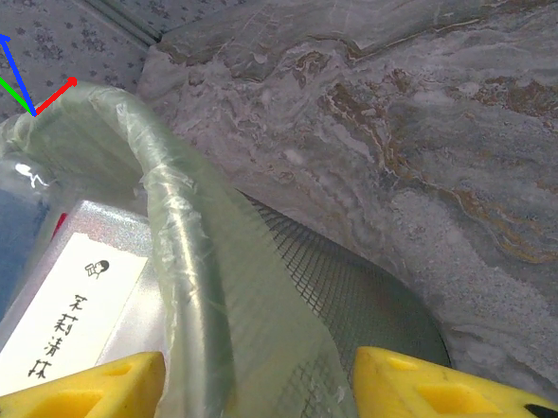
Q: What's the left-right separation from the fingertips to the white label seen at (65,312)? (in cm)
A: left: 6.8
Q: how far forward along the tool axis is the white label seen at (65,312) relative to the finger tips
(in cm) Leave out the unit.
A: 3.5
